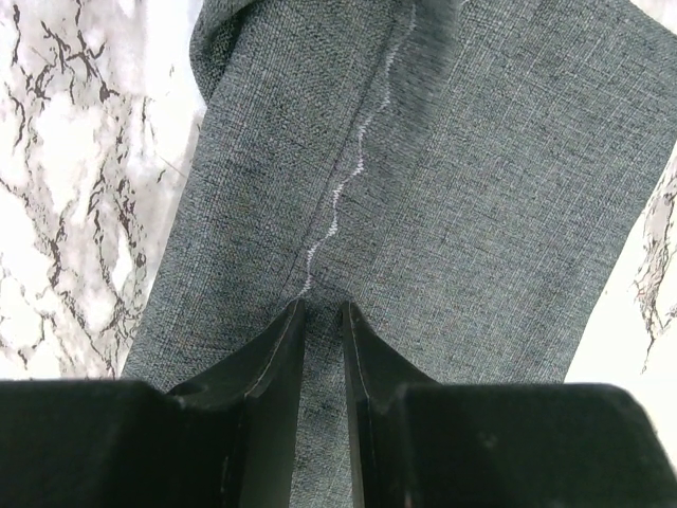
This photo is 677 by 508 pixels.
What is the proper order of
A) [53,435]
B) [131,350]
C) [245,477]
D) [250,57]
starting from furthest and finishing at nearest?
[131,350] > [250,57] > [245,477] > [53,435]

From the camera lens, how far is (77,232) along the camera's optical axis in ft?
0.448

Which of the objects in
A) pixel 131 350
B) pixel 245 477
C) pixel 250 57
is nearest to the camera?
pixel 245 477

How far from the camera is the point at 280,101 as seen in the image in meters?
0.127

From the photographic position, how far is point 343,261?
0.479ft

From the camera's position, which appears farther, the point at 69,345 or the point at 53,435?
the point at 69,345

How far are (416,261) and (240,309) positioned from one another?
0.066 meters

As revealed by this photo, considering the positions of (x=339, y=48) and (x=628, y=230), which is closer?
(x=339, y=48)

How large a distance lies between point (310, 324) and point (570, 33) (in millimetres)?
133

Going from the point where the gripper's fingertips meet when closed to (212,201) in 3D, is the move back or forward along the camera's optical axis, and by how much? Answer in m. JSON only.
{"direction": "back", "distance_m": 0.020}

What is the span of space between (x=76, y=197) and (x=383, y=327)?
0.378 feet

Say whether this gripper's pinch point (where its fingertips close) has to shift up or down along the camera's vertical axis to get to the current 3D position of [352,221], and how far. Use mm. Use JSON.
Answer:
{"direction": "up", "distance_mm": 32}

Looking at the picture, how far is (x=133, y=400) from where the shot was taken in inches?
1.33

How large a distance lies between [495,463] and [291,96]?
0.120 m

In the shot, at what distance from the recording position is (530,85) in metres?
0.143

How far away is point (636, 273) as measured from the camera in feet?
0.613

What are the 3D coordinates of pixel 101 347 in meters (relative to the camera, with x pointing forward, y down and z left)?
(0.147, 0.032, 0.086)

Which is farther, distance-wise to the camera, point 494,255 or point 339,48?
point 494,255

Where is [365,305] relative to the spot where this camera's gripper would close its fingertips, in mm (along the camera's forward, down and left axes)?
(4, -2, -15)

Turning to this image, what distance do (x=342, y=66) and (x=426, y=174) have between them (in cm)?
4.6

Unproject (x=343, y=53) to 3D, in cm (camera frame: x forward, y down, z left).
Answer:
(12.9, -6.4, -0.1)

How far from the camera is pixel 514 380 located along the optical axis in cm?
17.1

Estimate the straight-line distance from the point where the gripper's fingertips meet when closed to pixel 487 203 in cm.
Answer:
7.3

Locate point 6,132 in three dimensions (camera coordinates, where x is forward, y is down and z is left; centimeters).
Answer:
(12.6, -3.9, 10.3)

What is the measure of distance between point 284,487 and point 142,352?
0.239 feet

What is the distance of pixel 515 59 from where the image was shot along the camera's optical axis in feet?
0.455

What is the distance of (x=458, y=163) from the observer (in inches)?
5.83
